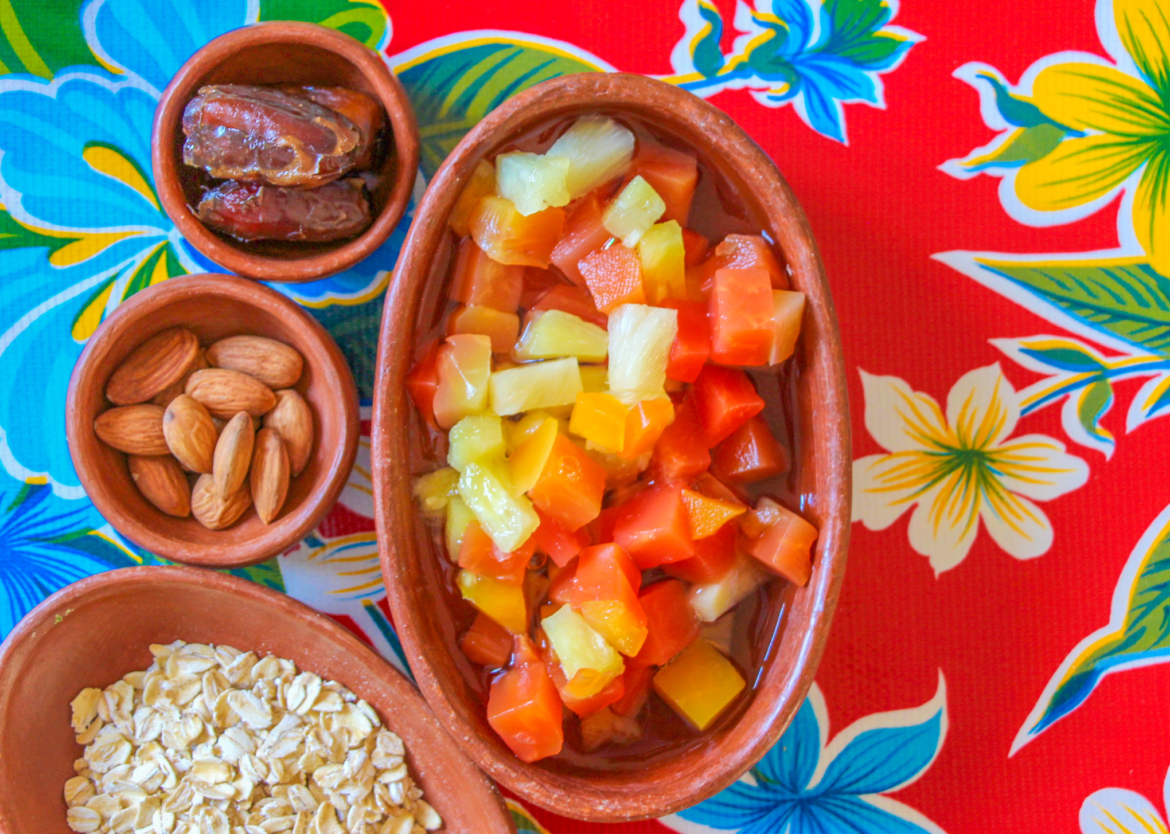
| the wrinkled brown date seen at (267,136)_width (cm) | 2.2 |
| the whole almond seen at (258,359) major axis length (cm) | 2.4 |
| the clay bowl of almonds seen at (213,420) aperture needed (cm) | 7.1 |
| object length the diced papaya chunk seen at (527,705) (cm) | 2.9 |
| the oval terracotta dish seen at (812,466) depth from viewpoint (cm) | 24.4 |
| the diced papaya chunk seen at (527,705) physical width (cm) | 1.7 |
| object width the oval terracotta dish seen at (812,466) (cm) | 10.8 |
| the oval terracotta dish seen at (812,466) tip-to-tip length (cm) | 16.8 |
